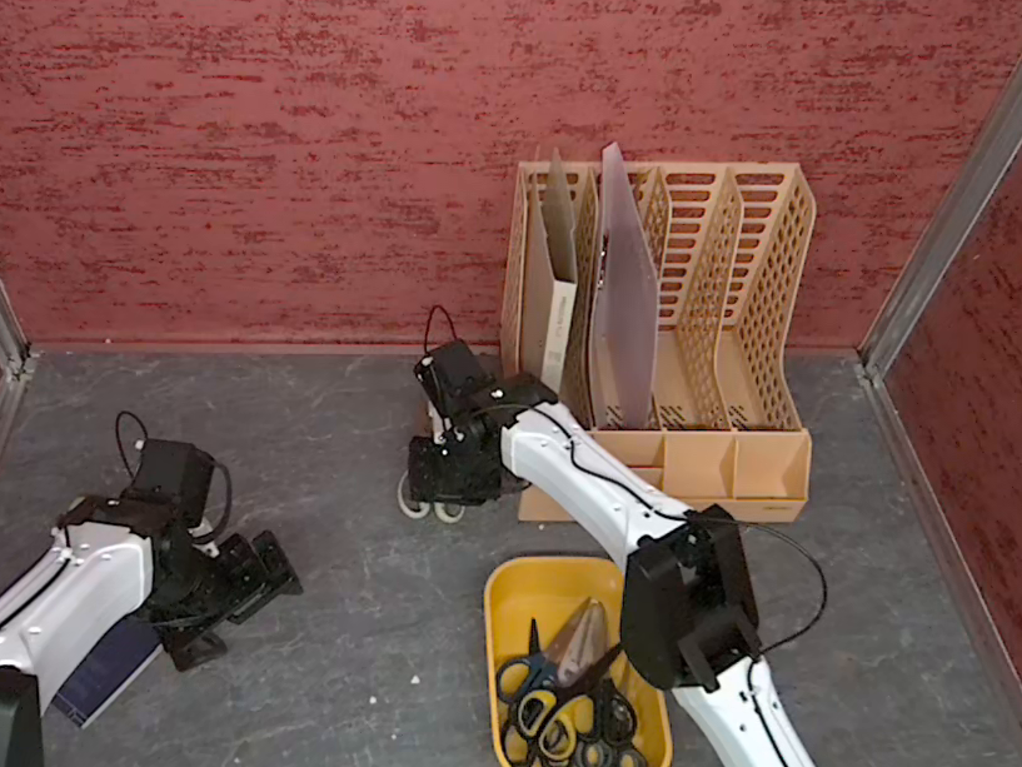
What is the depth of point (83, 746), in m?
0.894
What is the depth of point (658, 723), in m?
0.847
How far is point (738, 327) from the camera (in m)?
1.225
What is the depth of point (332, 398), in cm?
119.1
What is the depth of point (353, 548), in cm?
104.2
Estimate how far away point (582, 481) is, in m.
0.735
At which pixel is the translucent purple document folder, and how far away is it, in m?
(626, 379), 1.190 m
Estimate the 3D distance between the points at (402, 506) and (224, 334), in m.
0.397
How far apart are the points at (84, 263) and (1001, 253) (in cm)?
110.1
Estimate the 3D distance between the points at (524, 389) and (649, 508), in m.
0.177
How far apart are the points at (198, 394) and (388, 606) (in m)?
0.398
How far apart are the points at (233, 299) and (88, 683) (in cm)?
53.0
